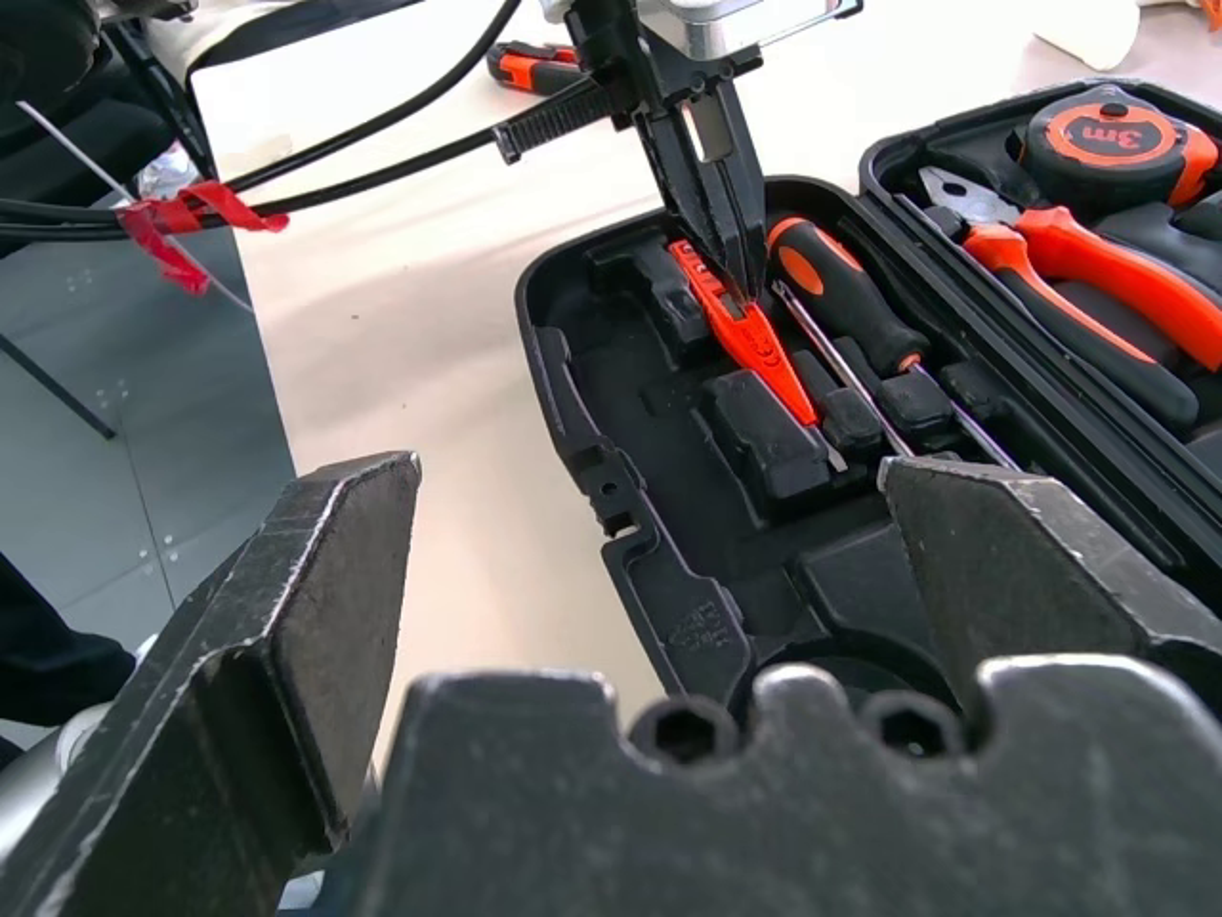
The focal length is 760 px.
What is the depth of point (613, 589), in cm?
22.2
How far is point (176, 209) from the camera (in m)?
0.262
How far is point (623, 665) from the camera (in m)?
0.205
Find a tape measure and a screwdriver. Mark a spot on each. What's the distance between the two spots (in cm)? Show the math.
Tape measure: pixel (1100, 151), depth ≈ 27.4 cm
Screwdriver: pixel (739, 325), depth ≈ 26.1 cm
Difference in the image plane ≈ 15.0 cm
Depth difference = 27.4 - 26.1 = 1.3 cm
Total distance = sqrt(difference in the image plane^2 + depth difference^2) = sqrt(15.0^2 + 1.3^2) = 15.1 cm
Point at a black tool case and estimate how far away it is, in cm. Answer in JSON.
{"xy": [753, 554], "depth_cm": 22.0}
